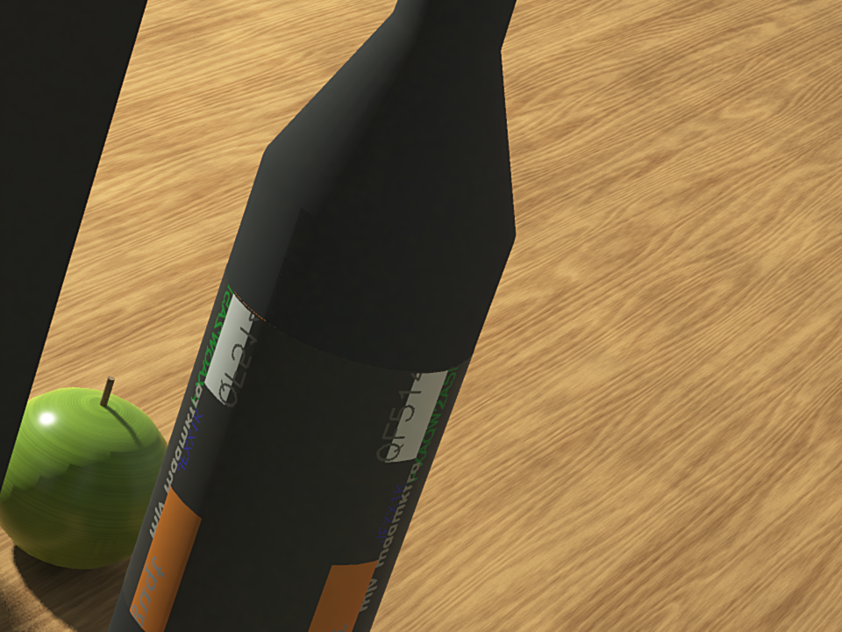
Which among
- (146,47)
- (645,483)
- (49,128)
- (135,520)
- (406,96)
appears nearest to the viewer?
(49,128)

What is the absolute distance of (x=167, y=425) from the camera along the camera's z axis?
101.7 cm

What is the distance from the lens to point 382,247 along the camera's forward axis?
2.441ft

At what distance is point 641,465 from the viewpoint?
1.12 meters

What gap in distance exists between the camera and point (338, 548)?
2.581ft

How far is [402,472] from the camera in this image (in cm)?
78.5

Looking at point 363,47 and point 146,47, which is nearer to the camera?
point 363,47

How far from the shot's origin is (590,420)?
1.14m

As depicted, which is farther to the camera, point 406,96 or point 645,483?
point 645,483

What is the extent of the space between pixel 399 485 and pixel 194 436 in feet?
0.20

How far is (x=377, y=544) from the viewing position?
0.80m

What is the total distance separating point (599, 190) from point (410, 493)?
0.62 meters

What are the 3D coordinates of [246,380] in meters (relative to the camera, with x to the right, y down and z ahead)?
(-0.049, 0.018, 0.770)

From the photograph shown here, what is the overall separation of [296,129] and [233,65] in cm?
62.8

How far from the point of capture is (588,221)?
1348mm

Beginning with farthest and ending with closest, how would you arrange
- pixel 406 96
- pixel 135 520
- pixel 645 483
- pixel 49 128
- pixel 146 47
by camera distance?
pixel 146 47 > pixel 645 483 > pixel 135 520 > pixel 406 96 > pixel 49 128

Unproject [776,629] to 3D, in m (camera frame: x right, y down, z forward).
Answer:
(0.134, 0.118, 1.028)

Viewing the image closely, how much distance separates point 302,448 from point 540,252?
53.4cm

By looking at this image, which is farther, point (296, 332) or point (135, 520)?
point (135, 520)

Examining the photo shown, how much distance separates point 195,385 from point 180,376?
266 mm

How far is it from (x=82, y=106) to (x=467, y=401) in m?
0.57

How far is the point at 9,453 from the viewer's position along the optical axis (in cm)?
59.4

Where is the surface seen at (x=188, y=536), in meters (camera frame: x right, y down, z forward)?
(-0.068, 0.064, 0.793)
